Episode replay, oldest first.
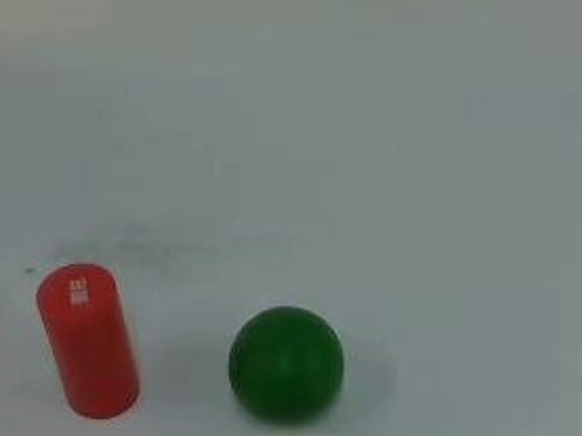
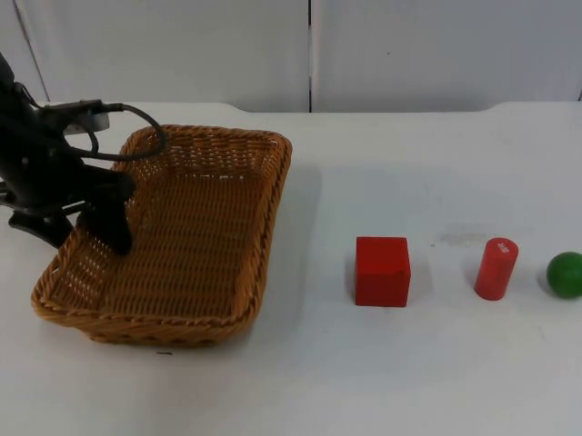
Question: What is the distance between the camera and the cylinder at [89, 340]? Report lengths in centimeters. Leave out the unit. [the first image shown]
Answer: 45.6

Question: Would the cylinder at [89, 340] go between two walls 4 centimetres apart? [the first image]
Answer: Yes

